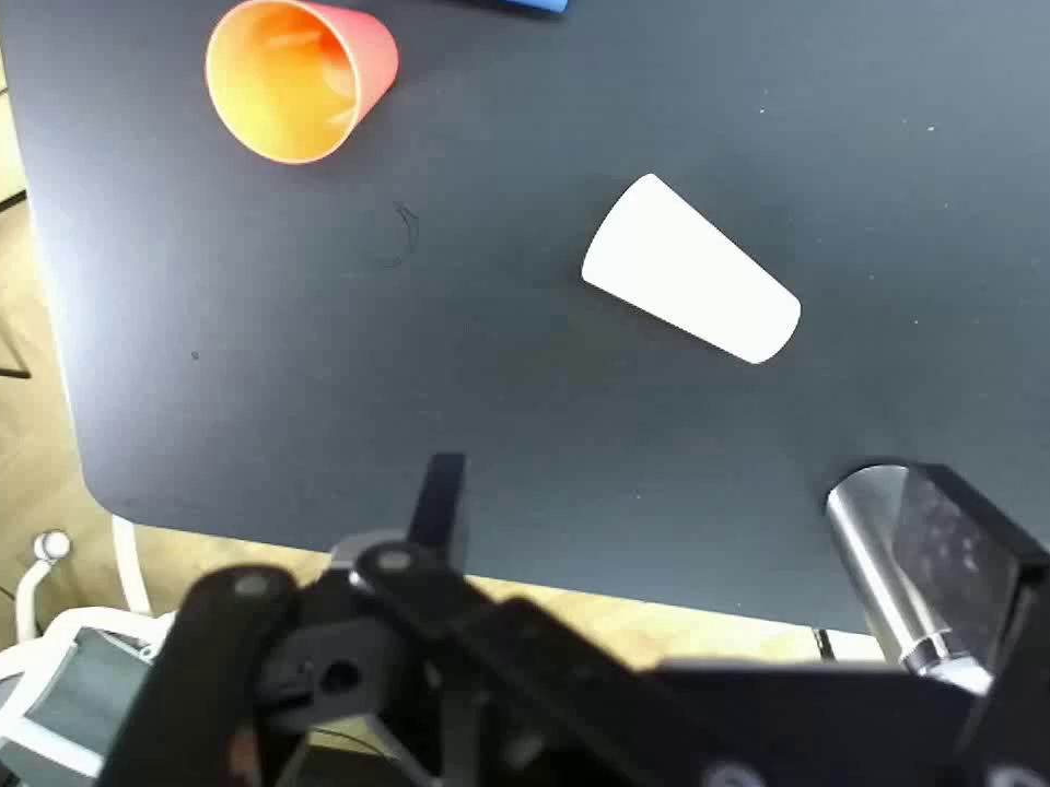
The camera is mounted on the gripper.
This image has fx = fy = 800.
Please work out how wide the white cup at [691, 271] is.
=> Roughly 80 millimeters.
Of the white cup at [691, 271] and the orange cup at [369, 49], which has the smaller depth?
=> The orange cup.
The white cup at [691, 271] — real length?
=> Roughly 168 millimeters.
